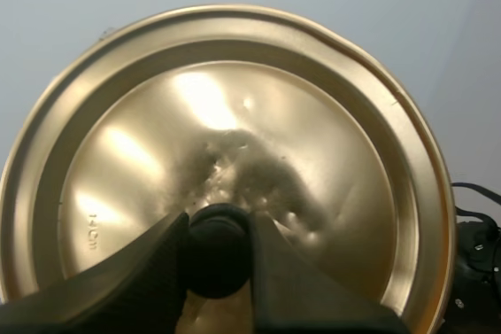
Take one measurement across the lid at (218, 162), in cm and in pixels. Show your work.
True span ≈ 16.5 cm
Edge pixels: (17, 140), (449, 189)
Span in the image = √((449 - 17)² + (189 - 140)²) = 435 px
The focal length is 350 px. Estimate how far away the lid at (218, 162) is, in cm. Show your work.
Distance = focal length · true span / span in the image = 350 · 16.5 / 435 = 13.3 cm
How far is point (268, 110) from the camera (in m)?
0.14
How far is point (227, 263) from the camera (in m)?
0.11
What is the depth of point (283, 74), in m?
0.14
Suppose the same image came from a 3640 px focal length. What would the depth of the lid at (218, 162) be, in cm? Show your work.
Distance = focal length · true span / span in the image = 3640 · 16.5 / 435 = 138.1 cm
